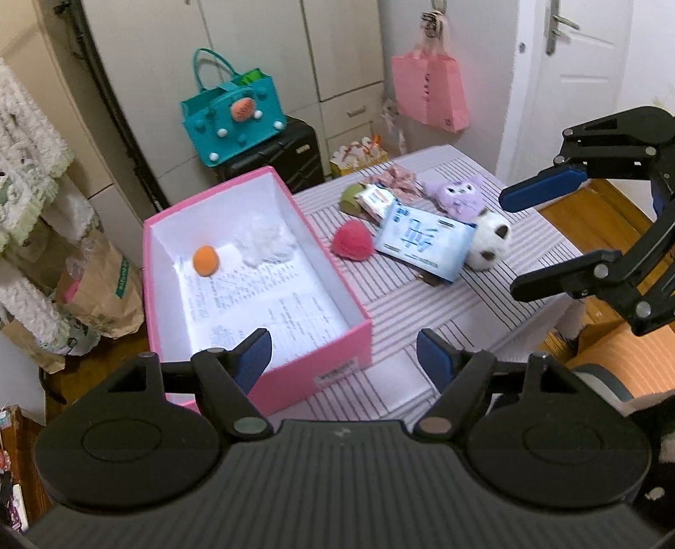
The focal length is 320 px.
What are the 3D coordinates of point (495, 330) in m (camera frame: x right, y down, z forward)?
(0.187, 0.082, 0.342)

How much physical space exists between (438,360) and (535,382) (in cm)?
4.4

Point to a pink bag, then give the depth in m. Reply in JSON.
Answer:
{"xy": [430, 93], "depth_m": 0.945}

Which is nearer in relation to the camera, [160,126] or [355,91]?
[160,126]

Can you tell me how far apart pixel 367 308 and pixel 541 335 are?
258mm

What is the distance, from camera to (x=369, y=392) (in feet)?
1.046

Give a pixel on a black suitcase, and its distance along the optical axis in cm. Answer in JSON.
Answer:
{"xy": [274, 154], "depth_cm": 92.4}

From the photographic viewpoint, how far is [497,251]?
1.174 feet

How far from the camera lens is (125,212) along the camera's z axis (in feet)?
3.366

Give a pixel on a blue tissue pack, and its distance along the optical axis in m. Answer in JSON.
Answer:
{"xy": [422, 241], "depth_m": 0.399}

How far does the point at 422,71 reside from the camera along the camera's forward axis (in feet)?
3.022

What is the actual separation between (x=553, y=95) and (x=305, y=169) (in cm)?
92.5

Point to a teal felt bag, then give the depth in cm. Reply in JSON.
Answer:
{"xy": [234, 114], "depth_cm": 77.1}

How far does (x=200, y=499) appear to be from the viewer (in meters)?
0.034

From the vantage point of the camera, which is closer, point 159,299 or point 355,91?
point 159,299

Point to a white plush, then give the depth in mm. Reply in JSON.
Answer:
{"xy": [490, 245], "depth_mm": 357}

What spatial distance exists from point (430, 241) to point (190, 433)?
378 mm

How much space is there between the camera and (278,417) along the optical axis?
0.309 m

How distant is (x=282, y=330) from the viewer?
1.221ft

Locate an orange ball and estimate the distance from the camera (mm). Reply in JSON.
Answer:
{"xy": [206, 261], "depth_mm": 426}

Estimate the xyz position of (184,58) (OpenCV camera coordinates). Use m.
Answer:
(-0.479, -0.624, 0.735)

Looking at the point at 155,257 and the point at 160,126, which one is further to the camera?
the point at 160,126

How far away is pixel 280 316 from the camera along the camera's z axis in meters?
0.385
